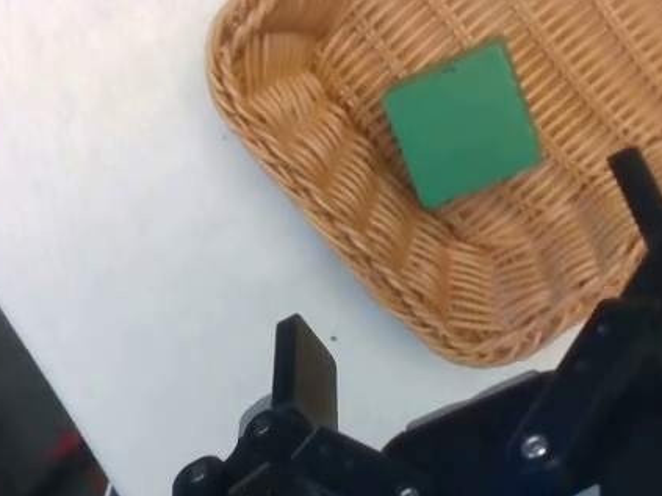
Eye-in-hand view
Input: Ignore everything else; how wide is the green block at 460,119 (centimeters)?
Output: 5.1
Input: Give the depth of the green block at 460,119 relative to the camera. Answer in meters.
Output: 0.376
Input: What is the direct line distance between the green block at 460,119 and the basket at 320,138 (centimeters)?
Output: 7.2
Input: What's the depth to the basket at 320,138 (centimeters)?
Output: 42.2
